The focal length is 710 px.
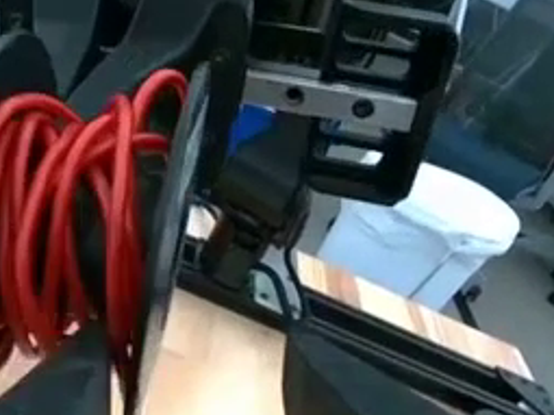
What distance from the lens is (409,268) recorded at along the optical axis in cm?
186.8

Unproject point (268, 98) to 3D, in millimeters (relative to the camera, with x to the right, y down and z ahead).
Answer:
(-4, -32, 215)

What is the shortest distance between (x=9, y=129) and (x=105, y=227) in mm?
24

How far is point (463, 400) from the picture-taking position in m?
0.734

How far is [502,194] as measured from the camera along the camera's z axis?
2.706 metres

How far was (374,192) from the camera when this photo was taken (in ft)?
0.742

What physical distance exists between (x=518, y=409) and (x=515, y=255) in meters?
3.236

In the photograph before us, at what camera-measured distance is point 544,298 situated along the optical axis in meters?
3.517

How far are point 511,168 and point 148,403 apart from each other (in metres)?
2.578

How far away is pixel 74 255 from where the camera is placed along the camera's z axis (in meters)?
0.115

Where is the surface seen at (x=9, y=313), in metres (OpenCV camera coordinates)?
(-0.045, 0.018, 0.112)

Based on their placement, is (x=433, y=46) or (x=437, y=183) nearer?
(x=433, y=46)

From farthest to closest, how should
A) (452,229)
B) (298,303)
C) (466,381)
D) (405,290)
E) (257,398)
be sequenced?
(405,290), (452,229), (466,381), (298,303), (257,398)

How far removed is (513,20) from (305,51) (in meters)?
3.126

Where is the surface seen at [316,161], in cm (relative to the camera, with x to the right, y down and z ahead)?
(1.1, -1.4, 23.1)

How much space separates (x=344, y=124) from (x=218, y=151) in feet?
0.134

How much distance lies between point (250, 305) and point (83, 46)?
521mm

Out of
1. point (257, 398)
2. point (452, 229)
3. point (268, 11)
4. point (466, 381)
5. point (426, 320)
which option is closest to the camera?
point (268, 11)

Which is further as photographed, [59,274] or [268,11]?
[268,11]

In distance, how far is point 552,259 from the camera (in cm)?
380.0

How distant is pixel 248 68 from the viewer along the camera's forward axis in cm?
21.4

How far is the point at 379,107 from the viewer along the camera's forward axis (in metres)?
0.212
